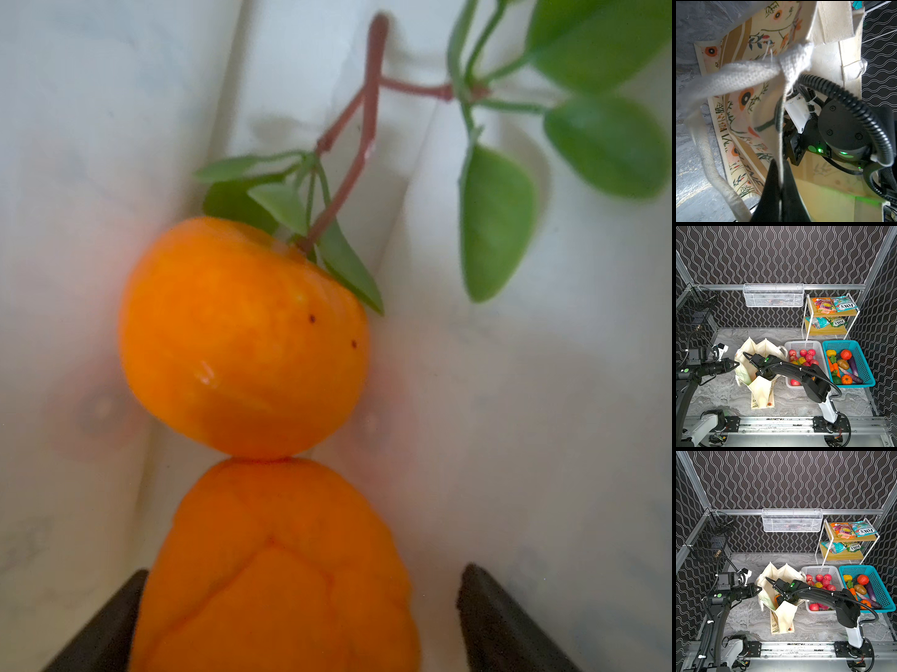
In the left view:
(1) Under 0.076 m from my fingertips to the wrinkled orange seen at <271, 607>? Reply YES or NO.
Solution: YES
